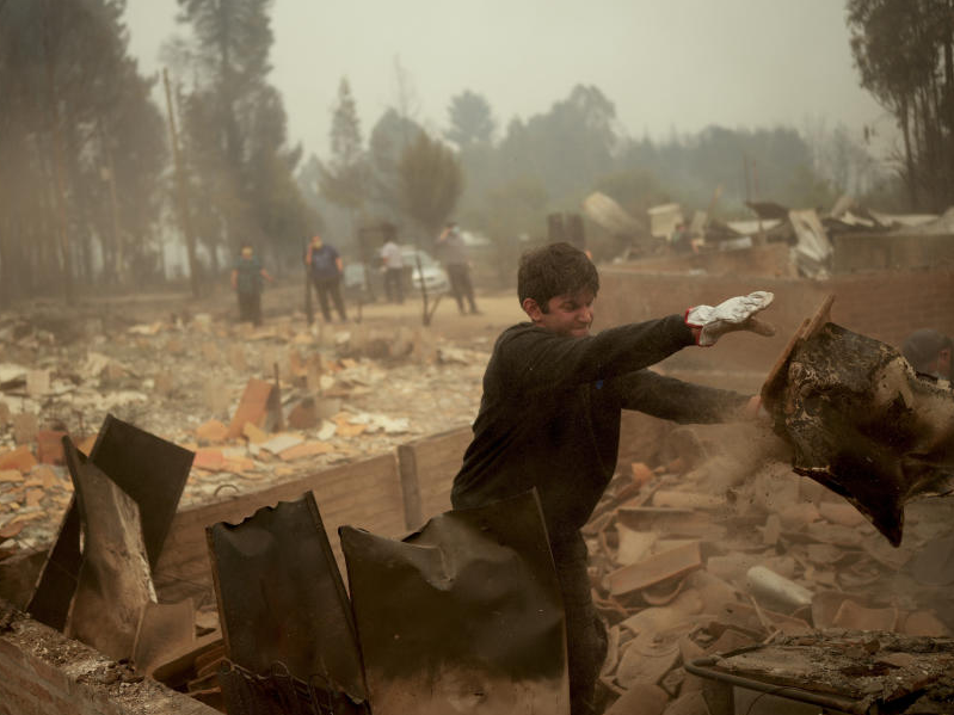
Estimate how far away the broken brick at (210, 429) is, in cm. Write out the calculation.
Edge pixels: (195, 431), (229, 431)
Physical span ≈ 37.3 cm
Apparent span = 229 - 195 = 34 px
Focal length ≈ 780 px
Depth = focal length × physical span / apparent span = 780 × 37.3 / 34 = 855.7 cm
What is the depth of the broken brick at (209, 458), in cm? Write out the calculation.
Edge pixels: (194, 462), (228, 462)
Physical span ≈ 33.3 cm
Apparent span = 228 - 194 = 34 px
Depth = focal length × physical span / apparent span = 780 × 33.3 / 34 = 763.9 cm
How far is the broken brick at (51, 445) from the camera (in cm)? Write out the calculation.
Edge pixels: (51, 429), (51, 465)
Physical span ≈ 34.5 cm
Apparent span = 465 - 429 = 36 px
Depth = focal length × physical span / apparent span = 780 × 34.5 / 36 = 747.5 cm
